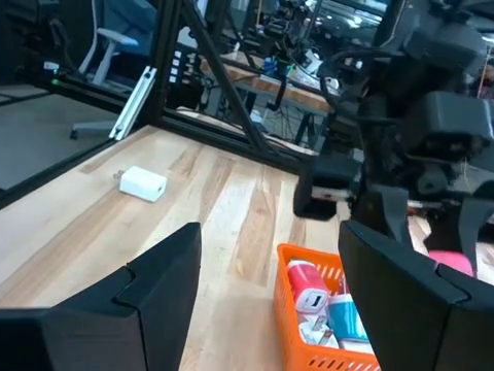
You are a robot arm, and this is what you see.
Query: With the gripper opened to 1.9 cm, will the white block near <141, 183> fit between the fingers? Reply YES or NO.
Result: NO.
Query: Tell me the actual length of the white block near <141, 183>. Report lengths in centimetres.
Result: Around 5.4 cm.
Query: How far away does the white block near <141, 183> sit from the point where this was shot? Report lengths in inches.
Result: Around 16.2 in.
